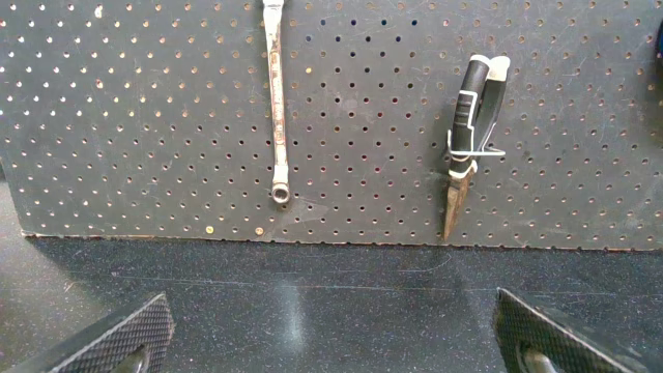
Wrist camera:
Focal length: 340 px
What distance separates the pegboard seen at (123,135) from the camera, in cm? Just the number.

32.6

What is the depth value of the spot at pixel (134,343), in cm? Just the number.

8.4

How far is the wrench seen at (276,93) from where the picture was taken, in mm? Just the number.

299

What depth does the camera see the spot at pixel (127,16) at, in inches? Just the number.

11.5

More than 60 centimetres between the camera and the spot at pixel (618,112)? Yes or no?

No

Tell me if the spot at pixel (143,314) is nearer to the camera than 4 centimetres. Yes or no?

No

